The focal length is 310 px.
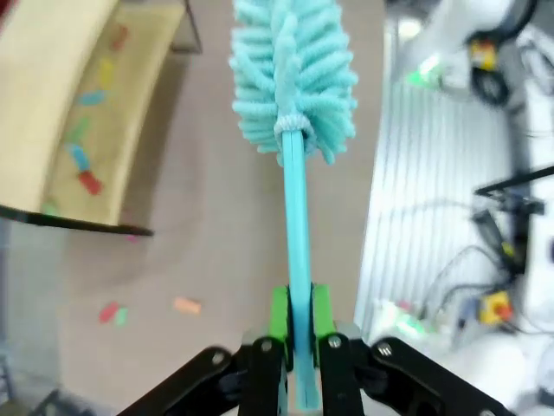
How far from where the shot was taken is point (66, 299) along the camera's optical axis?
20.99 inches

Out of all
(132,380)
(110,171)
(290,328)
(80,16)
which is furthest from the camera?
(132,380)

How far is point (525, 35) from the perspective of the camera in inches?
28.22

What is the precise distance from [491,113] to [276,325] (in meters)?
0.994

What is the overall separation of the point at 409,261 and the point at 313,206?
1.044 feet

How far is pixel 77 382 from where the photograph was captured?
515 millimetres

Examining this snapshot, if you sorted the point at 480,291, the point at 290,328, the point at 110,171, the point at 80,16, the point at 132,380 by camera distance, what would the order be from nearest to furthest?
the point at 290,328 < the point at 80,16 < the point at 110,171 < the point at 132,380 < the point at 480,291

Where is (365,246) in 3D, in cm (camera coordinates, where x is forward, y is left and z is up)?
(72.2, -19.8, -7.8)

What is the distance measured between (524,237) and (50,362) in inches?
88.51

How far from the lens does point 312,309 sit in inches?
5.27

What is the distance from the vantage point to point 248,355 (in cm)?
10.0

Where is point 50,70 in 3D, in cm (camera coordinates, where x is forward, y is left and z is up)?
(23.6, 23.7, 14.7)

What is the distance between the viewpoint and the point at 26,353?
1297 millimetres

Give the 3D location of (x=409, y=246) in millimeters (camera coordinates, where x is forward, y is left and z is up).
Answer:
(727, -314, -81)

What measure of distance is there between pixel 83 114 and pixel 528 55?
1.212 meters

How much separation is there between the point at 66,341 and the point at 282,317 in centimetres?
65.6

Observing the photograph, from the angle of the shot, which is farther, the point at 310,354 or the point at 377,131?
the point at 377,131

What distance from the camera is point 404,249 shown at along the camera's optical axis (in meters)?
0.725

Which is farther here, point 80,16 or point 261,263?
point 261,263

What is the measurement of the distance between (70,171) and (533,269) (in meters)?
1.036

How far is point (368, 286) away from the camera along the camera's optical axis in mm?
710

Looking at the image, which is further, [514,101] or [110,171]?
[514,101]

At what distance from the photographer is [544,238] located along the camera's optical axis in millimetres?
641
